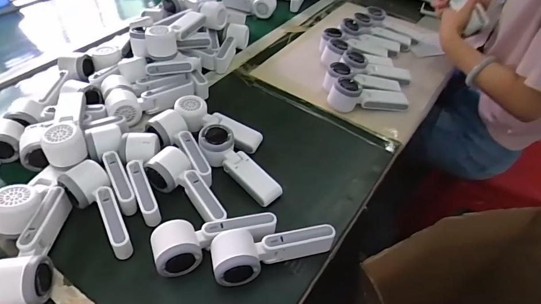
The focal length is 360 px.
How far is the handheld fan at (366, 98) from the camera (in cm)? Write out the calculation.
Edges: (330, 88), (406, 108)
Real span ≈ 16.0 cm
Span in the image = √((406 − 330)² + (108 − 88)²) = 79 px
Distance = focal length × real span ÷ span in the image = 360 × 16.0 ÷ 79 = 72.9 cm
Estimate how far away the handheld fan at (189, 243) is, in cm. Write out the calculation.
Edges: (152, 251), (276, 220)
Real span ≈ 17.5 cm
Span in the image = √((276 − 152)² + (251 − 220)²) = 128 px
Distance = focal length × real span ÷ span in the image = 360 × 17.5 ÷ 128 = 49.2 cm
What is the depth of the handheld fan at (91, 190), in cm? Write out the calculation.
Edges: (68, 170), (131, 255)
Real span ≈ 15.1 cm
Span in the image = √((131 − 68)² + (255 − 170)²) = 106 px
Distance = focal length × real span ÷ span in the image = 360 × 15.1 ÷ 106 = 51.3 cm
